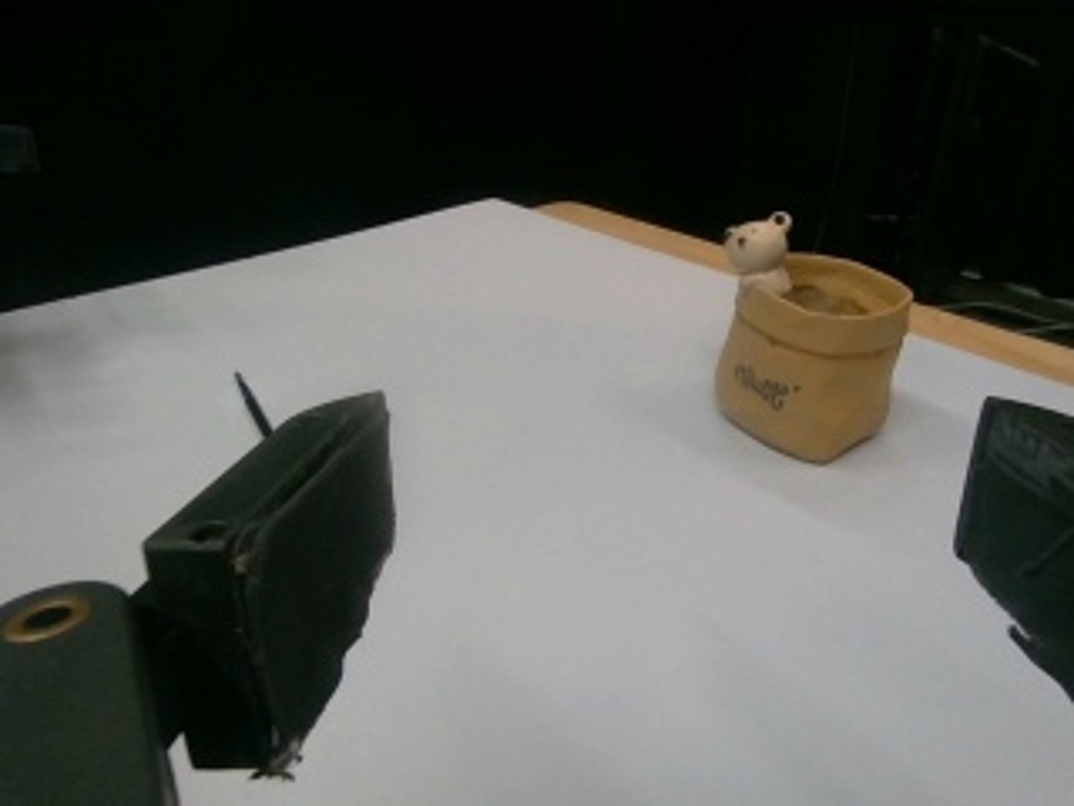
Query: In this image, is the small tan pouch seen at x=810, y=357 narrower than 110 mm? Yes or no?
Result: Yes
Query: Camera-to-small tan pouch seen at x=810, y=357 range?
Result: Approximately 320 mm
